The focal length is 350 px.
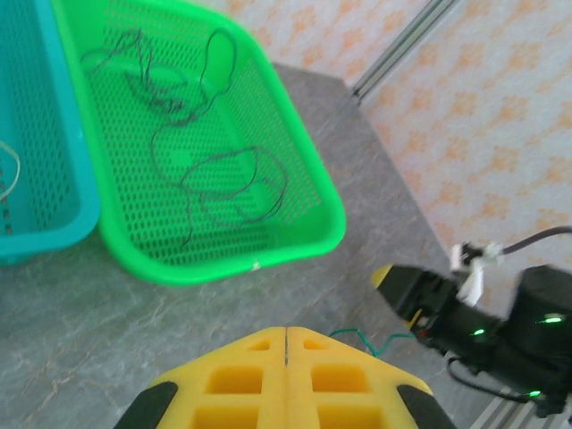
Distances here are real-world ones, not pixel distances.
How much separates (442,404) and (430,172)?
0.49m

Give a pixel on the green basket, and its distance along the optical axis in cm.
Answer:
(233,265), 29.3 cm

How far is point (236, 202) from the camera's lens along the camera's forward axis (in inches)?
17.83

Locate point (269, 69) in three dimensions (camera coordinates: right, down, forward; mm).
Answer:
(-17, -202, 485)

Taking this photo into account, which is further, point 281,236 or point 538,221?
point 538,221

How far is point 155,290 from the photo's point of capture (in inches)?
13.71

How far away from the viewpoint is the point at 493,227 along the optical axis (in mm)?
701

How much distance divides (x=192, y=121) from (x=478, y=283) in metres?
0.41

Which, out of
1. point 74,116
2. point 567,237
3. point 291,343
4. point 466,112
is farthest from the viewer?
point 466,112

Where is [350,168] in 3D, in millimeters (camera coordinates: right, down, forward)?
(129, -87, 656)

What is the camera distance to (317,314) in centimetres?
44.2

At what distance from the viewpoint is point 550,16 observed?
60.2cm

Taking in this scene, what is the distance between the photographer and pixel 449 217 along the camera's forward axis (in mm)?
768

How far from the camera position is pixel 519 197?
66.3cm

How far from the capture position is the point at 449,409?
18.91 inches

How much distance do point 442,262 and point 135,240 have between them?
1.814 feet

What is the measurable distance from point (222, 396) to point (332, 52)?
0.80 meters

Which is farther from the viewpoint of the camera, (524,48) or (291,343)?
(524,48)
